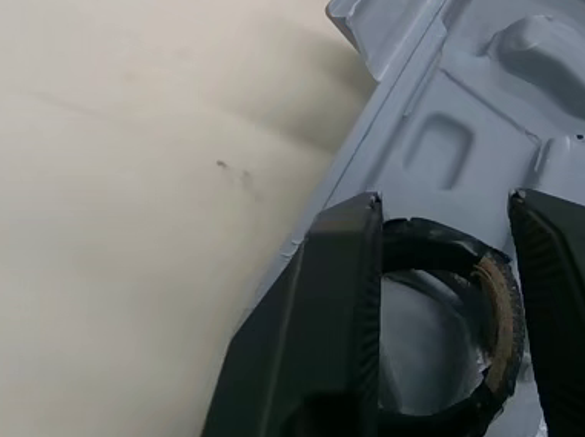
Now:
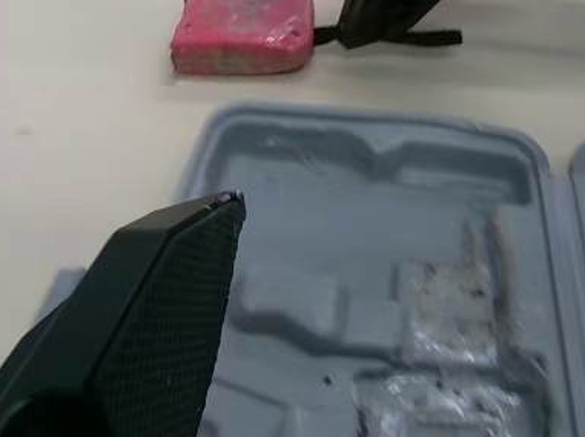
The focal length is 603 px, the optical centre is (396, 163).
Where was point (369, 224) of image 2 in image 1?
out of view
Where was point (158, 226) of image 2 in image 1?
on the gripper
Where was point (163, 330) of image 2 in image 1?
on the gripper
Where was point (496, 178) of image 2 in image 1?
out of view
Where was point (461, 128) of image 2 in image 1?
out of view
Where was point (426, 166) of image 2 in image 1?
out of view
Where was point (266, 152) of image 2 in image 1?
out of view
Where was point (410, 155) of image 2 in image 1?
out of view
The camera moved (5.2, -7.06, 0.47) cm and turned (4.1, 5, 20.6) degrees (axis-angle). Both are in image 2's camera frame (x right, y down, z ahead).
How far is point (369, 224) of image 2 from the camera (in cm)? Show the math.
Same point in image 1: out of view, so can't triangulate
Depth by eye: about 20.5 cm
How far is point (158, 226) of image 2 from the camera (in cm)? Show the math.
Same point in image 1: it moves with the camera, so can't triangulate
Depth by eye: about 7.7 cm
